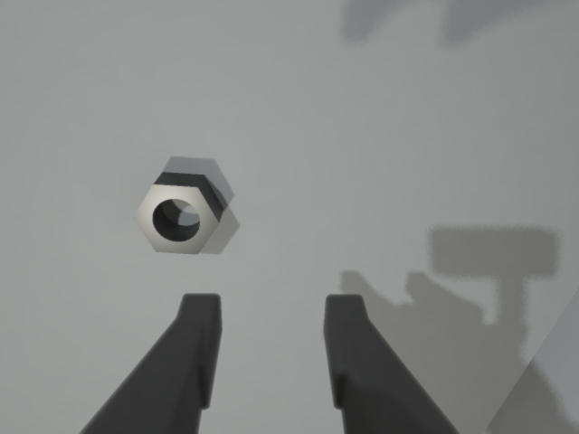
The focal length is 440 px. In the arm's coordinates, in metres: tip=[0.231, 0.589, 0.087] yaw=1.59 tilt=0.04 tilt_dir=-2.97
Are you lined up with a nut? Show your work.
Nut: at (170, 231)
Spot straight below the gripper: (276, 166)
Gap right in the picture ≈ -0.058 m
Gap up in the picture ≈ -0.035 m
Picture right, in the arm's axes = (cos(yaw), sin(yaw)) = (cos(1.59), sin(1.59)) = (-0.019, 1.000)
Picture up, in the arm's axes = (-sin(yaw), cos(yaw)) = (-1.000, -0.019)
Move = gap right × picture right + gap up × picture up = -0.058 × (-0.019, 1.000) + (-0.035) × (-1.000, -0.019) = (0.036, -0.057) m
New position = tip + move = (0.231, 0.589) + (0.036, -0.057) = (0.267, 0.532) m
Distance to move = √(0.036² + (-0.057)²) = 0.067 m
Lined up (within 0.02 m)? 0.067 ≥ 0.02, so no
